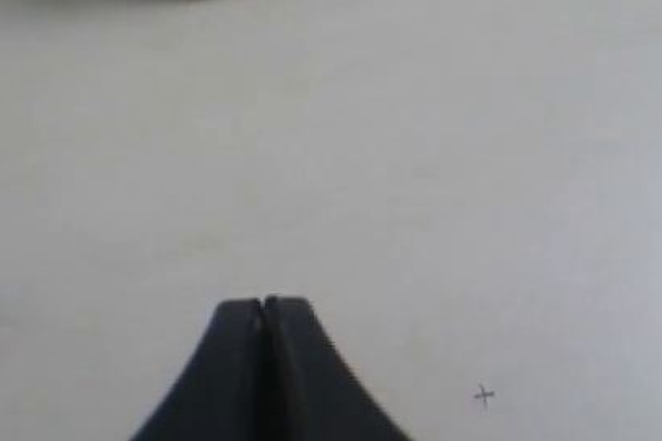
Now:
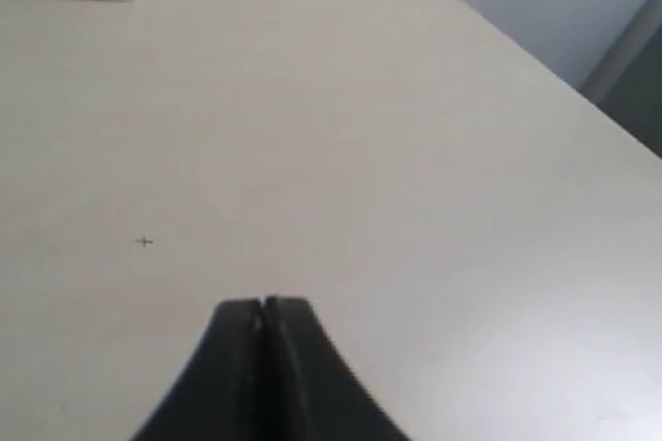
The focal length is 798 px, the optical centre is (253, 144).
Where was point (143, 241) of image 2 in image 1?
[483, 395]
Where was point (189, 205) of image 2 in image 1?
[532, 311]
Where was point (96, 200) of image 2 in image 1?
[415, 337]
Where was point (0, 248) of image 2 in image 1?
out of view
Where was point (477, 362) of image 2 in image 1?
out of view
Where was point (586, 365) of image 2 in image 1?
out of view
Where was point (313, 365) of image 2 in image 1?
on the gripper
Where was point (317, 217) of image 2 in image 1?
out of view
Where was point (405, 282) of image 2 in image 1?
out of view
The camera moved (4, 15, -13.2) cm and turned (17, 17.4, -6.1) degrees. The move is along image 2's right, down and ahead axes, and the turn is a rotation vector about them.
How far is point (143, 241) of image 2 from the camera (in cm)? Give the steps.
Same point in image 1: (483, 395)
Lens distortion: small
With the camera's turn undone = (483, 395) rotated by (-17, -17.4, 6.1) degrees = (204, 690)
Shift in y = 690 - 241 = 449 px
Pixels from centre = 690 - 144 = 546 px
Depth = (focal length · move down - pixels from centre · move ahead) / shift = (798 · 15 - 546 · (-13.2)) / 449 = (11970 - (-7207.2)) / 449 = 19177.2 / 449 = 42.7 cm
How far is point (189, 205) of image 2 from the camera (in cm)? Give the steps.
Same point in image 1: (532, 311)
Lens distortion: small
With the camera's turn undone = (532, 311) rotated by (-17, -17.4, 6.1) degrees = (261, 585)
Shift in y = 585 - 205 = 380 px
Pixels from centre = 585 - 144 = 441 px
Depth = (focal length · move down - pixels from centre · move ahead) / shift = (798 · 15 - 441 · (-13.2)) / 380 = (11970 - (-5821.2)) / 380 = 17791.2 / 380 = 46.8 cm
